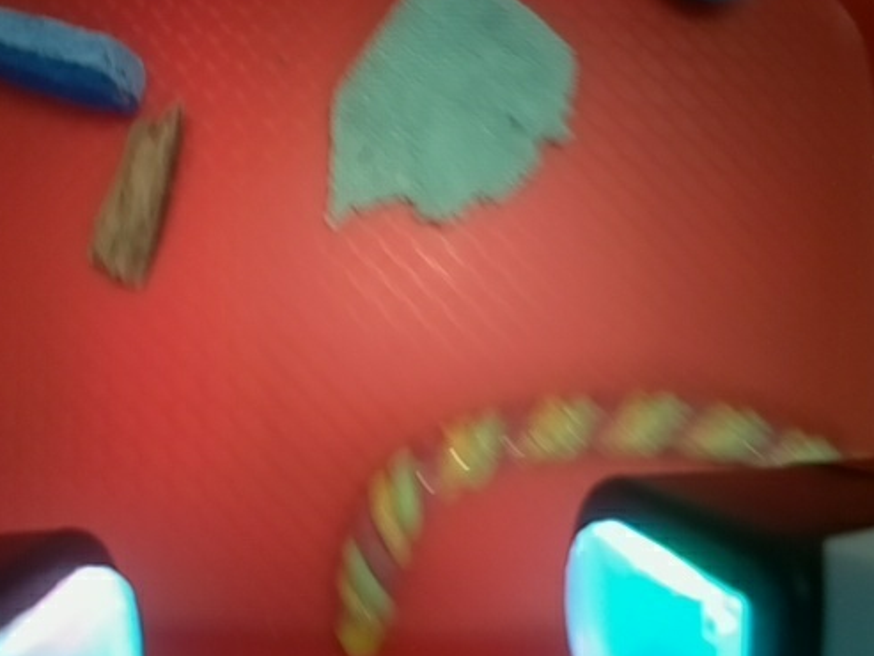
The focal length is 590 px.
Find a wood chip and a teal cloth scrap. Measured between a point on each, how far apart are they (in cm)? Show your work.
Wood chip: at (126, 231), depth ~ 20.3 cm
Teal cloth scrap: at (449, 107), depth ~ 20.8 cm
Gap across the image ~ 12.2 cm
Depth gap = 20.8 - 20.3 = 0.5 cm
Total distance = sqrt(gap across the image**2 + depth gap**2) = sqrt(12.2**2 + 0.5**2) = 12.2 cm
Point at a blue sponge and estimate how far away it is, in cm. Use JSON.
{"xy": [52, 57], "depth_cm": 19.3}
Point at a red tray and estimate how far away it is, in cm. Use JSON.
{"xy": [729, 240], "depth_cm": 21.4}
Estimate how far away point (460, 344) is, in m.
0.21
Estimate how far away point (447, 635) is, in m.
0.20
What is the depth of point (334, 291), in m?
0.21
